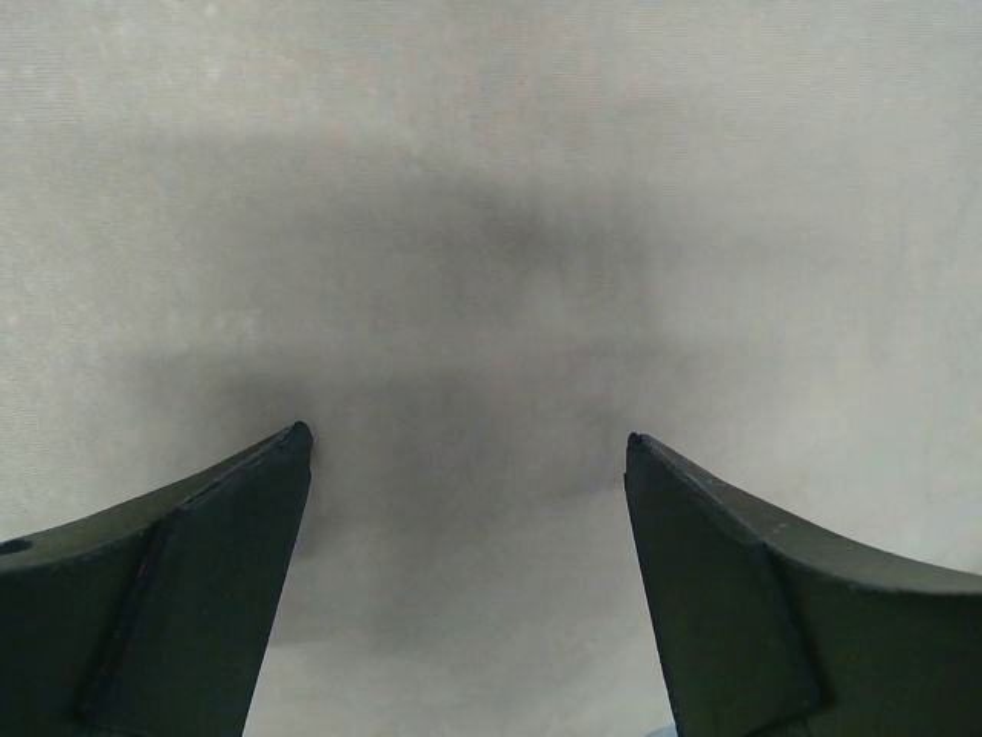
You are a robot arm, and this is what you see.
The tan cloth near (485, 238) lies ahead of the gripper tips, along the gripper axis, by 4.3 centimetres.
